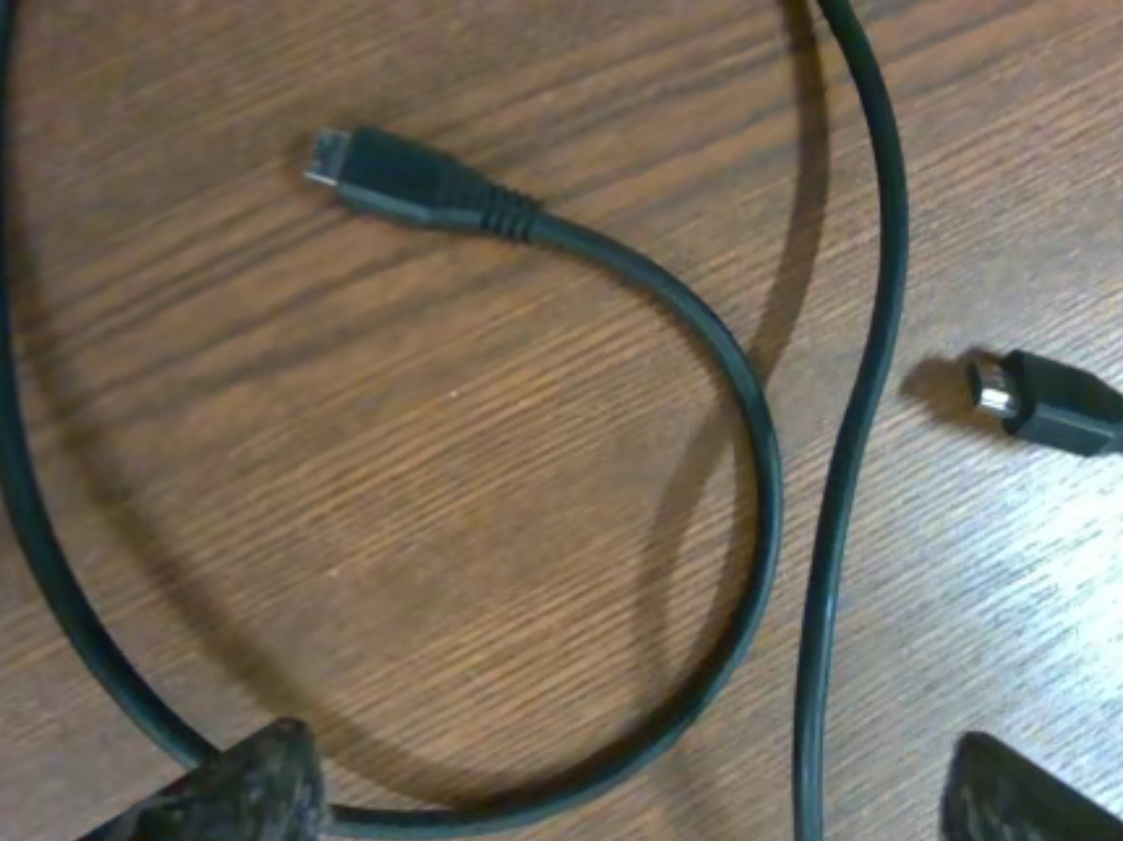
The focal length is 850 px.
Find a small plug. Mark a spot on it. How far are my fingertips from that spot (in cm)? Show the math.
Where the fingertips would meet: pixel (641, 772), depth ≈ 9.5 cm
Small plug: pixel (1056, 406), depth ≈ 18.1 cm
Forward = object depth − fingertip depth = 18.1 − 9.5 = 8.6 cm
Right of the fingertips ≈ 8.8 cm
Down from the fingertips ≈ -4.8 cm
Total distance = √(forward² + right² + down²) = √(8.6² + 8.8² + (-4.8)²) = 13.2 cm
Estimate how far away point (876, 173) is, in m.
0.19
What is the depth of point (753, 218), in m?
0.18
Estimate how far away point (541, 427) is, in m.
0.18
